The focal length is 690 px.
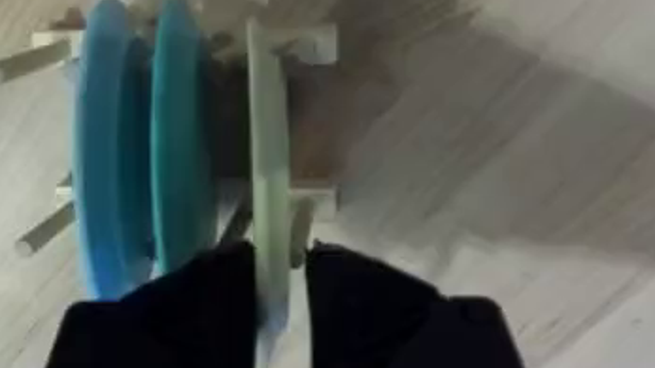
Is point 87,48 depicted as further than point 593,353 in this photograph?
No

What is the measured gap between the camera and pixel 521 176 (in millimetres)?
303

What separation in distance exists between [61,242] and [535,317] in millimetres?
226

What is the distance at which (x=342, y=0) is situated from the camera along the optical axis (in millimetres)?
285

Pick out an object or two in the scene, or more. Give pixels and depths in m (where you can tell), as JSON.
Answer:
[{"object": "pale cream plate", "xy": [267, 125]}, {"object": "dish rack", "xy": [297, 48], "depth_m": 0.274}]

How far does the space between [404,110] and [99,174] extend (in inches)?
5.85

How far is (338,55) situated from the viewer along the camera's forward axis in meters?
0.291

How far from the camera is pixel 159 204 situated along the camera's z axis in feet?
0.620

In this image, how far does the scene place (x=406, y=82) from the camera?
0.962 ft

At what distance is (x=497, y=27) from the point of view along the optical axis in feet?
0.935

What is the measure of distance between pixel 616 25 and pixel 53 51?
0.709 feet

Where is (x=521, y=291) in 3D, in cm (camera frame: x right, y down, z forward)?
(8.7, 4.9, 31.8)

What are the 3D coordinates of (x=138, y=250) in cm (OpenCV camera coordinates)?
(-5.9, 2.1, 21.2)

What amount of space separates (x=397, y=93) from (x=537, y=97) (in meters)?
0.057

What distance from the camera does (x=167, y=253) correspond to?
0.205 m

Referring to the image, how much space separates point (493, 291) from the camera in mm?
319

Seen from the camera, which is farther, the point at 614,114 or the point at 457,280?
the point at 457,280

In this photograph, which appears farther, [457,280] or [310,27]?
[457,280]
